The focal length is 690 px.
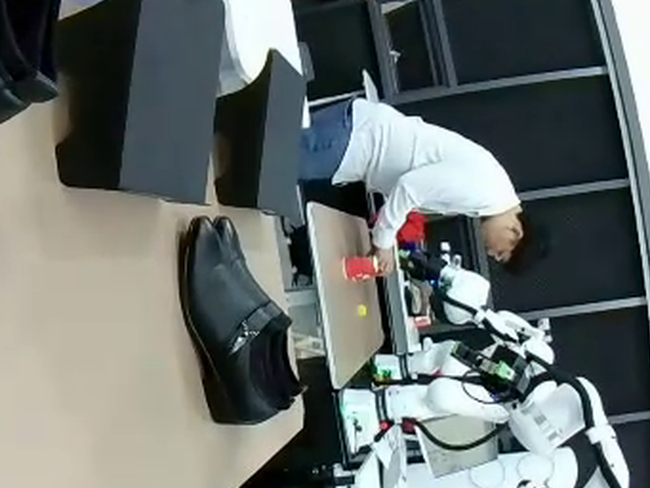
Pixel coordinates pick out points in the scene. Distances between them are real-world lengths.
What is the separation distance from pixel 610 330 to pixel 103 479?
4.687m

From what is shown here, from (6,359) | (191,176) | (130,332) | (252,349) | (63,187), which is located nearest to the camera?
(6,359)

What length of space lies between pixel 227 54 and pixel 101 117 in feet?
2.184

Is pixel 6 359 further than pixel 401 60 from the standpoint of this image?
No

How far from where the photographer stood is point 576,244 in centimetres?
475.1

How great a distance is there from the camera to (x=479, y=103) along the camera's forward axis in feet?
16.201

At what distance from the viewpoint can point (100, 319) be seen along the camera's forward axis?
642 mm

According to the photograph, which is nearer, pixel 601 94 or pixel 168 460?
pixel 168 460

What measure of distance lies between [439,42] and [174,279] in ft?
14.989

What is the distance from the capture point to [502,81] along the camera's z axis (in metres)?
4.856

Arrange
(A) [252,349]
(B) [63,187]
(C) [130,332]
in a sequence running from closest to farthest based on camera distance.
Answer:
(B) [63,187]
(C) [130,332]
(A) [252,349]

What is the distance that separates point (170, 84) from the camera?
2.237ft

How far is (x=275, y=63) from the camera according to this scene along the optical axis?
104.1cm

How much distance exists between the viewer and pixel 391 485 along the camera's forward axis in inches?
109.54

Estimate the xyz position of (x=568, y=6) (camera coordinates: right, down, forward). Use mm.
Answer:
(1770, -1778, 4689)

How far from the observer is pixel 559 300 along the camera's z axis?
4.796 m

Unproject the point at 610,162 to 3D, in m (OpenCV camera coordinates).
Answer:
(2.034, -0.618, 4.659)

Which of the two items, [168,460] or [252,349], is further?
[252,349]

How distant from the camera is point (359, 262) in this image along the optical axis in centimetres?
256.0

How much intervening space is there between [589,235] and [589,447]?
3.821 metres

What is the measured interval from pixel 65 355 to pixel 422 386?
6.156 feet

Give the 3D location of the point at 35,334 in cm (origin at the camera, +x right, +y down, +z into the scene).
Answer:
(-24.0, 7.0, 53.5)

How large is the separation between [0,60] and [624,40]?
464.8 cm
